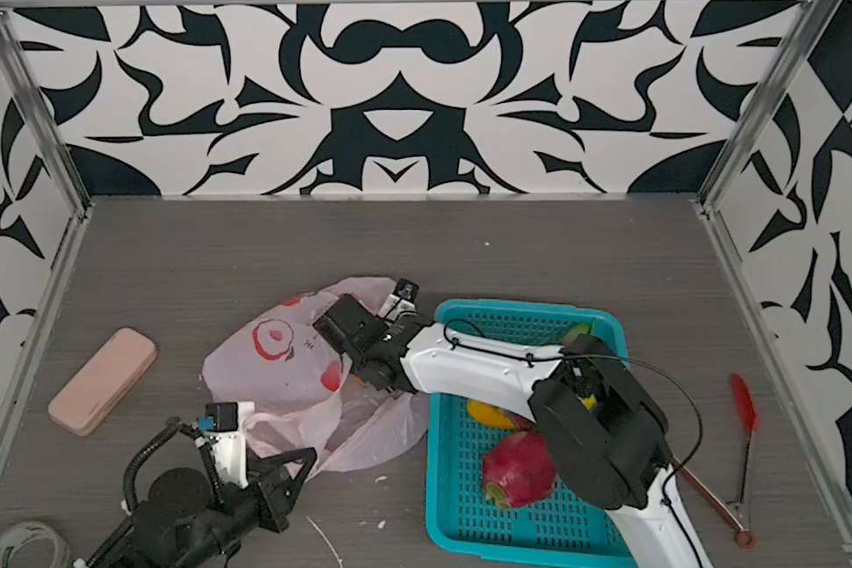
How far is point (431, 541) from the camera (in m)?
0.755
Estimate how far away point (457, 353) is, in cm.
67.3
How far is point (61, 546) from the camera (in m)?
0.810
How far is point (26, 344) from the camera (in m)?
1.105
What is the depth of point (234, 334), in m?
0.937
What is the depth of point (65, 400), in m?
0.944
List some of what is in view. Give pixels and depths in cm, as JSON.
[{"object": "tape roll left side", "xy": [10, 535], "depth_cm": 81.4}, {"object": "pink case", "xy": [126, 356], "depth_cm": 99.1}]
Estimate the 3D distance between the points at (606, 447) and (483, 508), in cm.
35.5
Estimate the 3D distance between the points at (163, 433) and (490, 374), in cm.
30.1
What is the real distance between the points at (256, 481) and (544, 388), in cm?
32.0
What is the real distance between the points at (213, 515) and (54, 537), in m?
0.324
